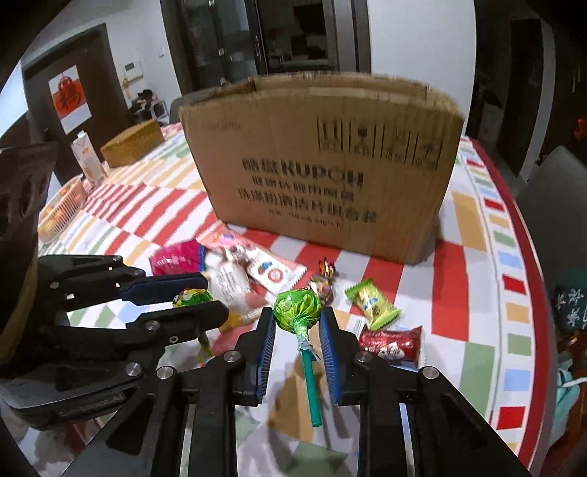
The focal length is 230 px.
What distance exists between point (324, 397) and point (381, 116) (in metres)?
0.19

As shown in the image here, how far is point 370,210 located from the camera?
17.0 cm

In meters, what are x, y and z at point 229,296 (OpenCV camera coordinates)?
(-0.056, 0.037, 0.182)

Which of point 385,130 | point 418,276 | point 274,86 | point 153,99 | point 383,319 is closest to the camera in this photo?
point 385,130

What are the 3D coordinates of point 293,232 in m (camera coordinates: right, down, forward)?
(-0.003, -0.021, 0.232)

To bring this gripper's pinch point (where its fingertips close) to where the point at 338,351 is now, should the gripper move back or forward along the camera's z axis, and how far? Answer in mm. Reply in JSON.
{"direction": "back", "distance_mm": 46}

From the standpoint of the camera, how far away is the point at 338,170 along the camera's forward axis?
154mm

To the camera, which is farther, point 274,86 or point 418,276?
point 274,86

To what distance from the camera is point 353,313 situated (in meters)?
0.18

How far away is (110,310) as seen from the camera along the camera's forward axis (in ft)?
0.68

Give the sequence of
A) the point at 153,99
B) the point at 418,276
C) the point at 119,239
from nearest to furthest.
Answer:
the point at 418,276
the point at 119,239
the point at 153,99

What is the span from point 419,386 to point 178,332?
10.8 centimetres

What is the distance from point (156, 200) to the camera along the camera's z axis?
346 millimetres

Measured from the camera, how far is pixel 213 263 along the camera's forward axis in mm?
235

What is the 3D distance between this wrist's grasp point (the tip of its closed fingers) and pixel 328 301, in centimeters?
7.0

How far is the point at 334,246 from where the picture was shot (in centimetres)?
22.5

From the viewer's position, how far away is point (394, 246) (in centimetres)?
19.0

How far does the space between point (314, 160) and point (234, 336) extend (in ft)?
0.51

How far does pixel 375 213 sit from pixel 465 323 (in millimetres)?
133

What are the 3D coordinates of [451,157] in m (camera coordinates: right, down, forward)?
(0.097, -0.060, 0.109)

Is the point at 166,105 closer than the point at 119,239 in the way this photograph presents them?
No

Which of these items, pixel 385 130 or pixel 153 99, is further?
pixel 153 99

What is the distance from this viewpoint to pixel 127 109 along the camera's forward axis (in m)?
1.40

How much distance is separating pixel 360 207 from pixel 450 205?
18.5 centimetres

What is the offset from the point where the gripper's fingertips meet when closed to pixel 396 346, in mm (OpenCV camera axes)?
(71, 31, 14)

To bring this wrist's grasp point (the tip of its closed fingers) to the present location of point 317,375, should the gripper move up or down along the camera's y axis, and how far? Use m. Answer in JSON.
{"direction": "down", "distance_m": 0.056}

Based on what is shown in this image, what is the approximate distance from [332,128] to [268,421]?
21.0cm
